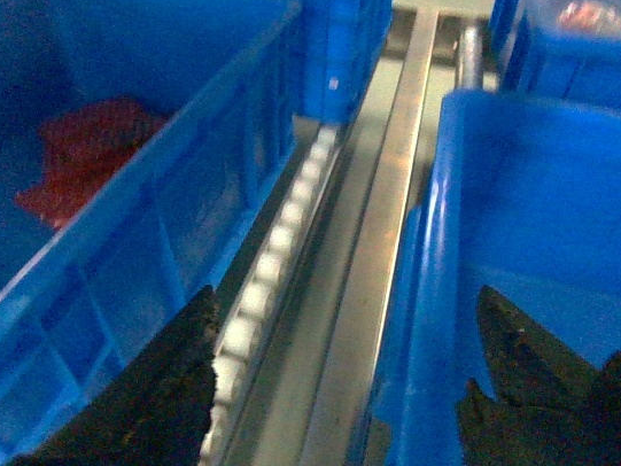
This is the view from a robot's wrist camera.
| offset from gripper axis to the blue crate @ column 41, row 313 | 11.8 cm left, 6.6 cm down |
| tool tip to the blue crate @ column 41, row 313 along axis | 6.6 cm |
